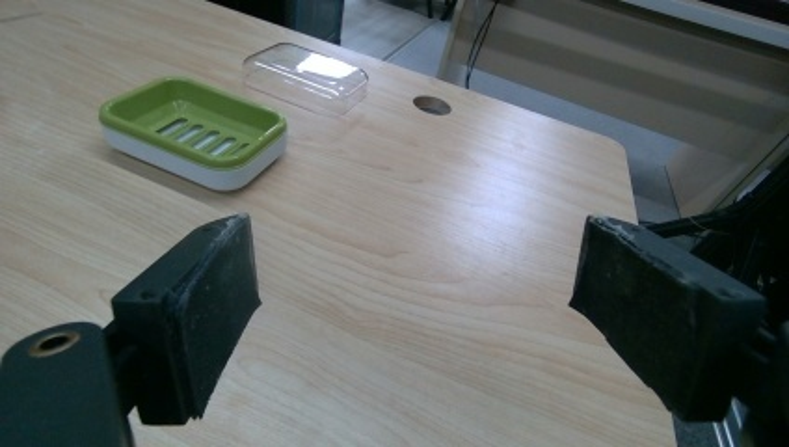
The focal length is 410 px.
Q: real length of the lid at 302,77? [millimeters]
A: 133 millimeters
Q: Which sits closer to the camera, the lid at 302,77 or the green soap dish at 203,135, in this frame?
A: the green soap dish
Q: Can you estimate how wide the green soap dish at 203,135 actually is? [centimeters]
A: 13.3 centimeters
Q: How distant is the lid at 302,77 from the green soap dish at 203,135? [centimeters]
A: 13.5 centimeters
